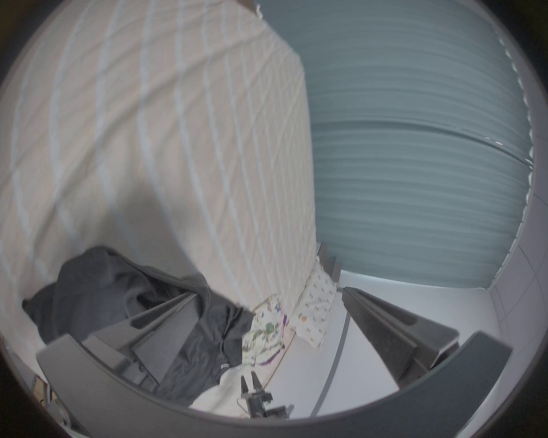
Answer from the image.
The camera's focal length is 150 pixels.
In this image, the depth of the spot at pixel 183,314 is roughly 62 mm.
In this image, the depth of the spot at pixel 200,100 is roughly 239 mm.
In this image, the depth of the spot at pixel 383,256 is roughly 1366 mm.
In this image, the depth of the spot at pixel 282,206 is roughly 629 mm.
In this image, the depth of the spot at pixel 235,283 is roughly 417 mm.
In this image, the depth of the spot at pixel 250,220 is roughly 447 mm.
